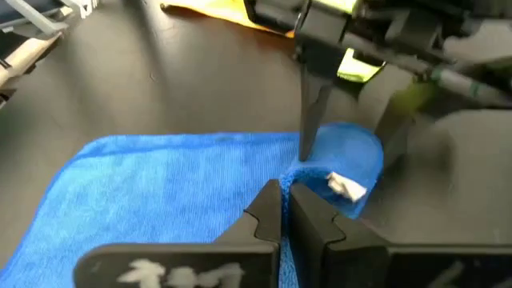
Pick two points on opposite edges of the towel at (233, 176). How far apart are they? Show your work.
True size ≈ 26.5 cm
Endpoints: (31, 226), (378, 141)
Apparent size = √((378 − 31)² + (226 − 141)²) = 357 px
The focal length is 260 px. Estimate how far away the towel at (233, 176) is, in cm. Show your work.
Distance = focal length × true size ÷ apparent size = 260 × 26.5 ÷ 357 = 19.3 cm
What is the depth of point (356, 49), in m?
0.15
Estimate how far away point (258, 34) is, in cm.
30.8
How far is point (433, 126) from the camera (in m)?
0.21
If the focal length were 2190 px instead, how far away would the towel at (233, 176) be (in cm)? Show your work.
Distance = focal length × true size ÷ apparent size = 2190 × 26.5 ÷ 357 = 162.6 cm
